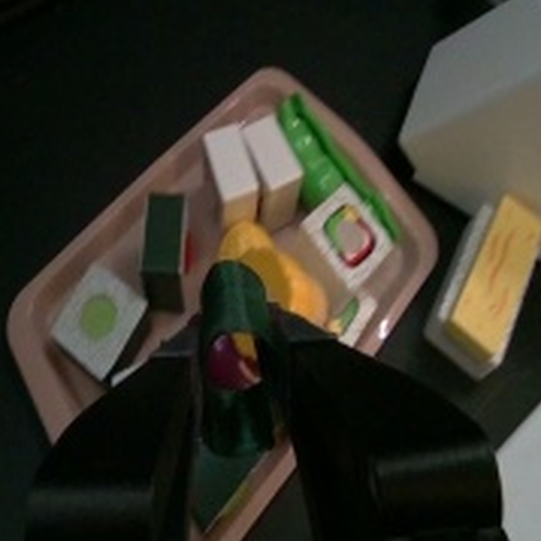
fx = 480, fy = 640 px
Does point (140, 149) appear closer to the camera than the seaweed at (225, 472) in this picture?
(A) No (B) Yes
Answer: (A)
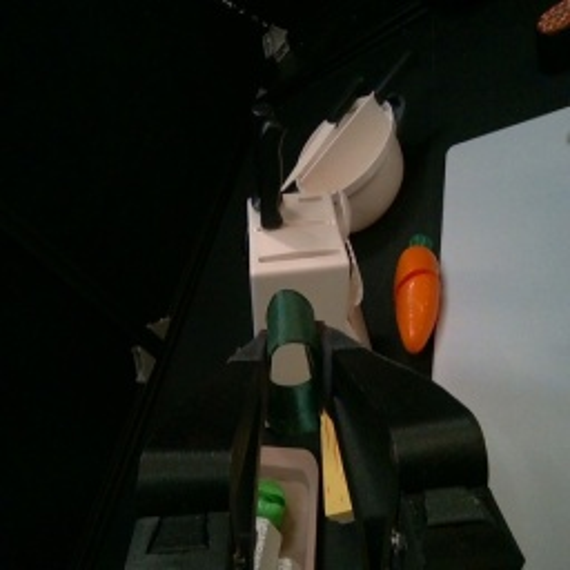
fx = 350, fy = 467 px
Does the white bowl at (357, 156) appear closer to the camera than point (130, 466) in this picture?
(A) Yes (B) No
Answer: (A)
